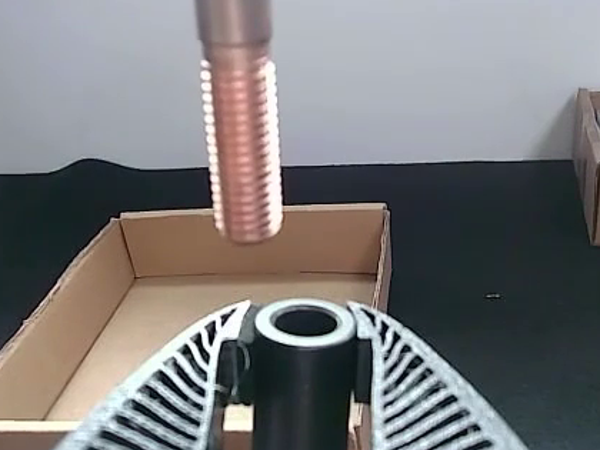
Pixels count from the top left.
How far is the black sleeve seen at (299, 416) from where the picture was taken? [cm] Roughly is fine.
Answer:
12 centimetres
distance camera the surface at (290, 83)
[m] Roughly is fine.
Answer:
0.47 metres
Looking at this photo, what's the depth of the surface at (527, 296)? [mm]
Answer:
333 millimetres
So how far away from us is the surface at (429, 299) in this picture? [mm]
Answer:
345 millimetres
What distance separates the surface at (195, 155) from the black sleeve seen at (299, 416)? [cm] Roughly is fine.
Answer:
41 centimetres
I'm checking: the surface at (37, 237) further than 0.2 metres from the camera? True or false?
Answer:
true
